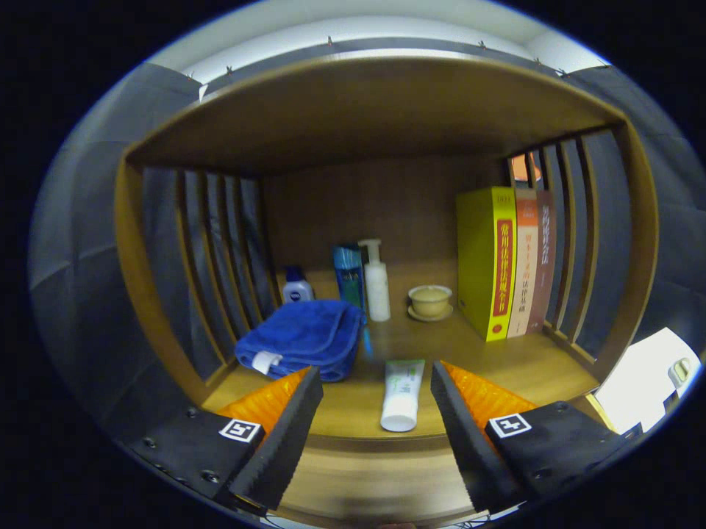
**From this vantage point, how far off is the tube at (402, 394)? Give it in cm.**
I'd say 22 cm.

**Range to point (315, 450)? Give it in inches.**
Depth: 7 in.

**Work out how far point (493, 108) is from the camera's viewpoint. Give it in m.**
The depth is 0.18 m.

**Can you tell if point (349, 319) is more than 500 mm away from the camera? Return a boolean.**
false

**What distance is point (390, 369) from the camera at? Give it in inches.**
Maybe 11 in.

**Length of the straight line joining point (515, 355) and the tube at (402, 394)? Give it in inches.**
approx 8 in

